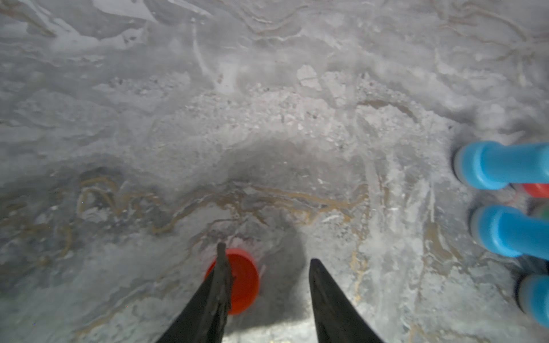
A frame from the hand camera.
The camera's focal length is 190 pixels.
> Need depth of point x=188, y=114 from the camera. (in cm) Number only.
9.8
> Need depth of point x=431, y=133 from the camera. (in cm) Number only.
11.2
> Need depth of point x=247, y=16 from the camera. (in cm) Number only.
10.4
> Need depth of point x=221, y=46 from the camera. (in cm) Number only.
10.1
